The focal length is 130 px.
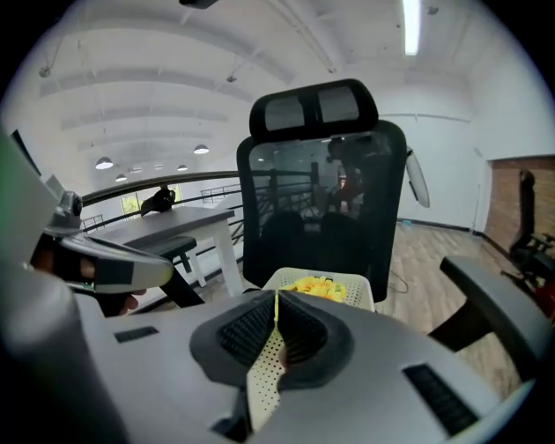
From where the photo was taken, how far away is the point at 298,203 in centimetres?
37.7

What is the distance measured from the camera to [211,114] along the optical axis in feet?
11.271

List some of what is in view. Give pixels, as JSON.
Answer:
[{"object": "thin wall", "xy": [264, 369]}]

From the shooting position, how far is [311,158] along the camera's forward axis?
0.350 meters

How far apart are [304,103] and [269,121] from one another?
0.391 ft

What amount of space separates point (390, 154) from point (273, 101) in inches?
14.58

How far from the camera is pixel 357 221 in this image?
30.8 cm

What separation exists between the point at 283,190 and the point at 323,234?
17.4 cm

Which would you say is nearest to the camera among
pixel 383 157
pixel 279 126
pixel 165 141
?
pixel 383 157

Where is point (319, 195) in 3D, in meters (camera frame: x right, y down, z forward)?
(0.114, -0.073, 0.349)

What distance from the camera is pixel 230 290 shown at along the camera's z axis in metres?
0.496

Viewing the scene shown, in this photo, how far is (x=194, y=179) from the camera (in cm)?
103.9

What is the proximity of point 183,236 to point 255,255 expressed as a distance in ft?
0.791

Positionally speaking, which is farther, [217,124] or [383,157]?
[217,124]

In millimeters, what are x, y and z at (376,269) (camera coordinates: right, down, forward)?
(257, 123, 289)

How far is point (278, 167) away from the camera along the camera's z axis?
39.2 centimetres

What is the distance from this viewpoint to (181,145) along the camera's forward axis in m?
4.350

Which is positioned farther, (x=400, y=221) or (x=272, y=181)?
(x=400, y=221)
